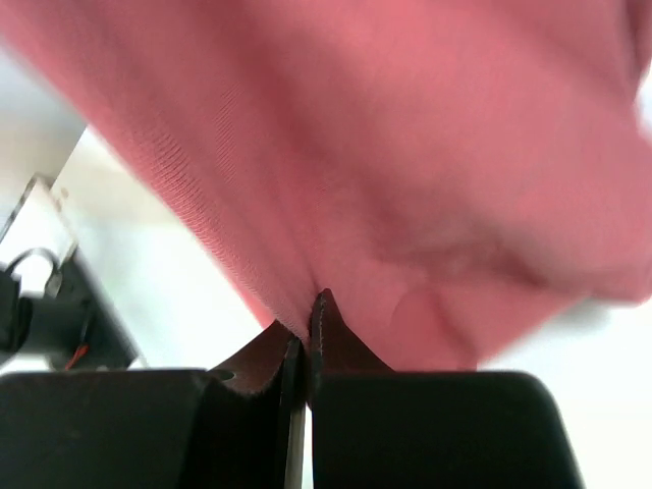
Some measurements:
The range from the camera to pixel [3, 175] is 61.6 cm.
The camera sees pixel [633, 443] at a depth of 18.4 cm.
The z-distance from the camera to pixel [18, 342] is 36.7 cm.
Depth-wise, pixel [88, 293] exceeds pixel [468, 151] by 26.1 cm.
